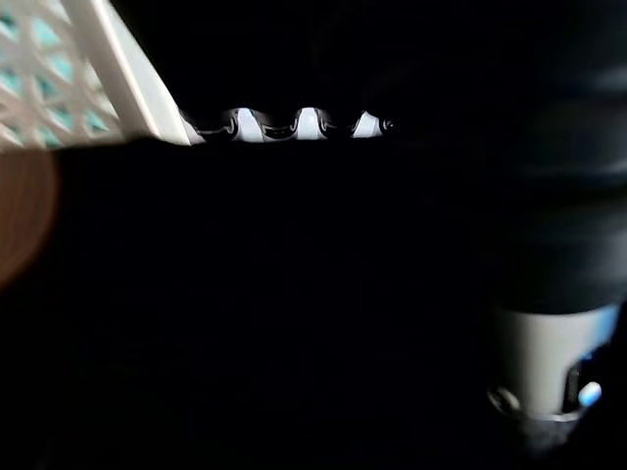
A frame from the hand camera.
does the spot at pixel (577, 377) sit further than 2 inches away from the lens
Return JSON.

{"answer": true}

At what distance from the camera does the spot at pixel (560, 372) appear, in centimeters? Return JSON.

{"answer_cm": 6.7}

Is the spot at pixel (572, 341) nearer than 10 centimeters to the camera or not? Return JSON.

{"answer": true}

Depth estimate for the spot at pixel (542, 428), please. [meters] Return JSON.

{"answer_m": 0.077}

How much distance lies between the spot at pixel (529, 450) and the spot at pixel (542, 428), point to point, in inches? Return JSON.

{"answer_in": 0.3}

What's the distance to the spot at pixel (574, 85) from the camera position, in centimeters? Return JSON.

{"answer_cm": 4.3}

